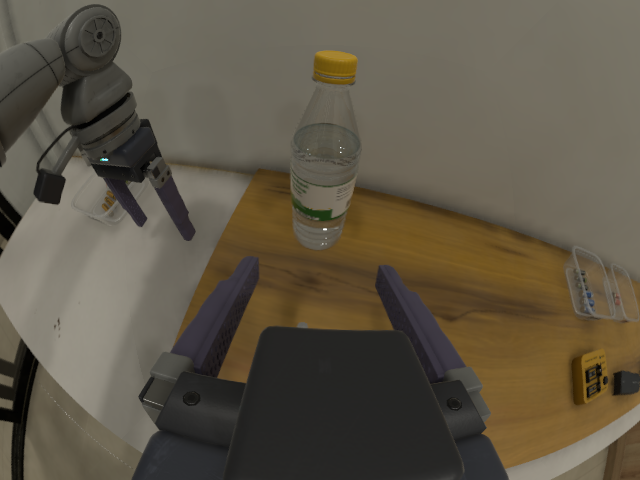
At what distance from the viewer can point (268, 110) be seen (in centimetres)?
29.4

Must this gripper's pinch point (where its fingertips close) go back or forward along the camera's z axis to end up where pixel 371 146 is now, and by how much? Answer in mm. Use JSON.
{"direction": "forward", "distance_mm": 143}

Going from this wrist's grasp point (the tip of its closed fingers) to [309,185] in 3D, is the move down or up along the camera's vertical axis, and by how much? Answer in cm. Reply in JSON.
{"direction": "up", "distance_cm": 7.0}

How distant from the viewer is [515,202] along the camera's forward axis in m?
0.309

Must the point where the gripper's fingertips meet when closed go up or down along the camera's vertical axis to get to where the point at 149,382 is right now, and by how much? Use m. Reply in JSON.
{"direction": "down", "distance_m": 0.022}

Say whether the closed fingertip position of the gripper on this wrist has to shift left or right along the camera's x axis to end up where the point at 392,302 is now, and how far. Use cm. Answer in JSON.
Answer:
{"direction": "right", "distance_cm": 4.1}

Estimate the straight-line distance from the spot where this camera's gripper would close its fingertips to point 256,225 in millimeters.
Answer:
178

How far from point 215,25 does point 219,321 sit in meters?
0.316

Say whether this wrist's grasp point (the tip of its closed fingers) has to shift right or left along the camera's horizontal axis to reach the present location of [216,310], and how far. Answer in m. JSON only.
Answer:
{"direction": "left", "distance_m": 0.044}

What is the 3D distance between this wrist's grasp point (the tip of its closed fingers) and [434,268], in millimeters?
203

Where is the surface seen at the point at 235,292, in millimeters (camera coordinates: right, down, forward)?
(-42, 26, 117)

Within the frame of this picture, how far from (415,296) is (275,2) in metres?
0.300

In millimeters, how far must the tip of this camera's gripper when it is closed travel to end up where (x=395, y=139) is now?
219

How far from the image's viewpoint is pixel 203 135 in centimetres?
34.5

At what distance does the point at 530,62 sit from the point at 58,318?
0.718m

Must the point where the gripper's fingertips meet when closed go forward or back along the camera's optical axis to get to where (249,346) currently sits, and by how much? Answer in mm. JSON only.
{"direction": "forward", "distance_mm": 67}

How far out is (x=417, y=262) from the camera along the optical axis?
1.001ft

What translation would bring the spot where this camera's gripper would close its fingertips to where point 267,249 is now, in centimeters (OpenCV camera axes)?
(-6.3, -1.0, 13.3)

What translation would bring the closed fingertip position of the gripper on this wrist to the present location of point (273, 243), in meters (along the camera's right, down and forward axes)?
(-0.057, -0.018, 0.139)

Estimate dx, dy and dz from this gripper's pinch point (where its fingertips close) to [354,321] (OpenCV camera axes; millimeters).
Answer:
(39, 66, 91)
